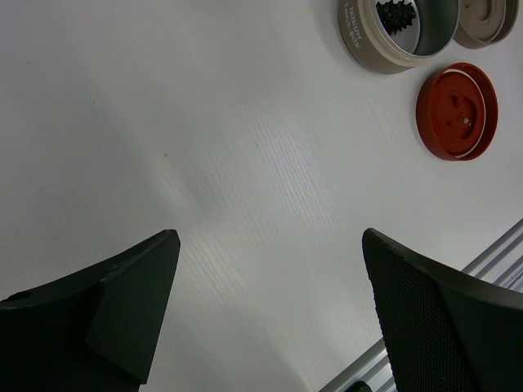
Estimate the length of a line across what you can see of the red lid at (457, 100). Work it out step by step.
True size ≈ 11.5 cm
Opposite edges: (457, 64), (457, 159)
Size in pixels = 159 − 64 = 95 px
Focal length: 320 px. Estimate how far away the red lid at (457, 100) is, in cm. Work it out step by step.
Distance = focal length × true size / size in pixels = 320 × 11.5 / 95 = 38.7 cm
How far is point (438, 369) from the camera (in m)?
0.08
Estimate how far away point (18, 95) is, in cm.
24.2
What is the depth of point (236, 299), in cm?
31.2
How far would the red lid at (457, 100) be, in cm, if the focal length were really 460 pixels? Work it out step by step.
Distance = focal length × true size / size in pixels = 460 × 11.5 / 95 = 55.7 cm
